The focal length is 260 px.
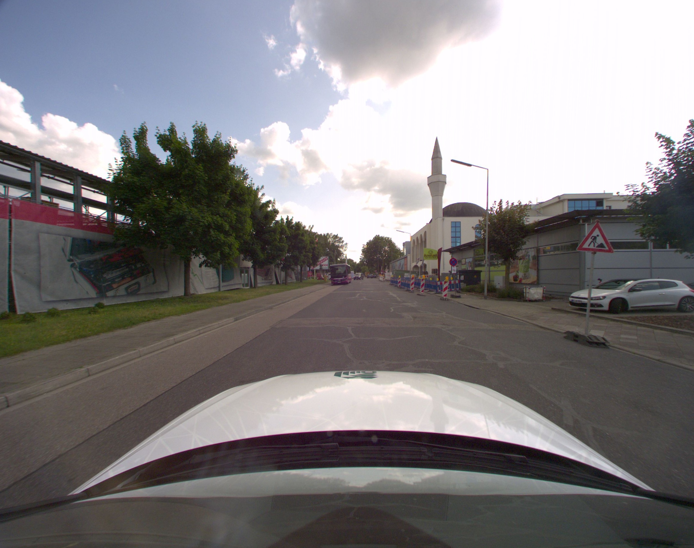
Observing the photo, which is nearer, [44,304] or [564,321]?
[564,321]

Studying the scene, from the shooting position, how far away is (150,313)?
9.27 meters

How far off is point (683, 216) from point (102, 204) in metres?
24.1

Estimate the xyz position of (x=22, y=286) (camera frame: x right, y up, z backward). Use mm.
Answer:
(-11636, -501, -9174)

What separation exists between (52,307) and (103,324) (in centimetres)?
483

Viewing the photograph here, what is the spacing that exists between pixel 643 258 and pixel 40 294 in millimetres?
29448

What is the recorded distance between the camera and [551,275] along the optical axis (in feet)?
60.0

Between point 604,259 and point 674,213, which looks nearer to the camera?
point 674,213

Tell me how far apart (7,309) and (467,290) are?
24.8 meters

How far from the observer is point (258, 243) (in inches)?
862

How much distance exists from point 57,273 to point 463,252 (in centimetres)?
3557

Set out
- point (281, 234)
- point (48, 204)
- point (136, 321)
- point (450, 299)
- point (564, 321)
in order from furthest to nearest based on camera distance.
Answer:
1. point (281, 234)
2. point (450, 299)
3. point (48, 204)
4. point (564, 321)
5. point (136, 321)

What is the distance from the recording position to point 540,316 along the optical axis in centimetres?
998

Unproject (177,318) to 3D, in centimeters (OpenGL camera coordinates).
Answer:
(-606, -158, -903)

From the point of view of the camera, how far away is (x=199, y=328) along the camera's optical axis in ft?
24.7

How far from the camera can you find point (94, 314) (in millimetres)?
8954

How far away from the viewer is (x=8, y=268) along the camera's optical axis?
888cm

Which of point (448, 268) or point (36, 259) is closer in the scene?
point (36, 259)

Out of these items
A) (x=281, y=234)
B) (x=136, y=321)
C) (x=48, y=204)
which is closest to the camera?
(x=136, y=321)

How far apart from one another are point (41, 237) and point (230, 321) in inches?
312

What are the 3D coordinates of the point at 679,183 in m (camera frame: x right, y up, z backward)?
(10.39, 2.79, -8.23)

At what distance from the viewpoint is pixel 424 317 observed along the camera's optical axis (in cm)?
922

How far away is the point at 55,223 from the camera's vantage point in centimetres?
1017
